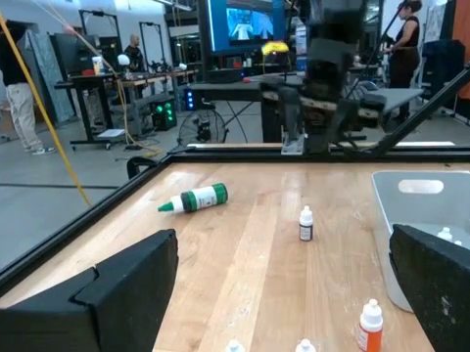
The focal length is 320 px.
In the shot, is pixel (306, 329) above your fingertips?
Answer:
no
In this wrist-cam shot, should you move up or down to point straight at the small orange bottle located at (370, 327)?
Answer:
down
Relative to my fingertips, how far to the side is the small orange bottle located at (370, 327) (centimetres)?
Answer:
right 8.7
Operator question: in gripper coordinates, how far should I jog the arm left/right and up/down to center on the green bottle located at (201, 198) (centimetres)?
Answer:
left 9.9; down 16.1
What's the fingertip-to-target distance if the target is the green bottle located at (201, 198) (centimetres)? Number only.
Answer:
44.2
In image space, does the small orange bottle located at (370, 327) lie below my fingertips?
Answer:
yes
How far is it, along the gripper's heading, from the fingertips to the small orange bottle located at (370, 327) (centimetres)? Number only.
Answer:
10.6
